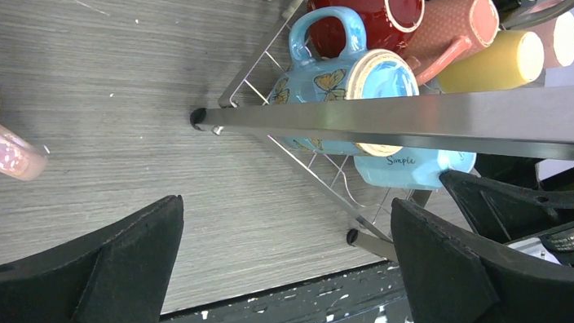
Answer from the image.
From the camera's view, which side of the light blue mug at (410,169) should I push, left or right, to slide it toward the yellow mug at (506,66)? left
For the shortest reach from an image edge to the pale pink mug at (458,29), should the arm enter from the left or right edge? right
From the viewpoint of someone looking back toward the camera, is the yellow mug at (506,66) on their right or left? left
